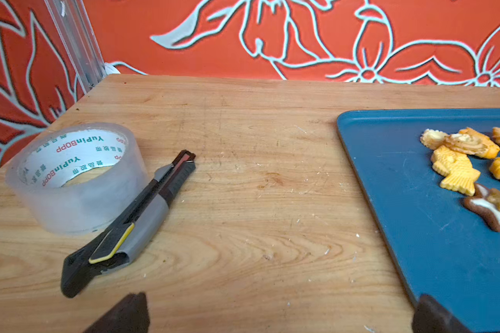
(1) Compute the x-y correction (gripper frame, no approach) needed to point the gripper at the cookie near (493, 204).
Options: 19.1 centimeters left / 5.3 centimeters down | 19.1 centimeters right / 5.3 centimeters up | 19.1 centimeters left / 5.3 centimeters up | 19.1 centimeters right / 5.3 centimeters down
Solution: 19.1 centimeters right / 5.3 centimeters down
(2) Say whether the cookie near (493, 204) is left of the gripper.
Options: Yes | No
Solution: No
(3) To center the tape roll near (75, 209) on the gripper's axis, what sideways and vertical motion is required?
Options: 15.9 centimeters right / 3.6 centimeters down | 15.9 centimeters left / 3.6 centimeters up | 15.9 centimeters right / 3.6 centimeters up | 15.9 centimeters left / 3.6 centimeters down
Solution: 15.9 centimeters left / 3.6 centimeters down
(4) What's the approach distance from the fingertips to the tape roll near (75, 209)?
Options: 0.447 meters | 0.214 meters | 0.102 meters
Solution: 0.102 meters
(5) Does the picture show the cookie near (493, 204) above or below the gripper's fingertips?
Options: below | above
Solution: above
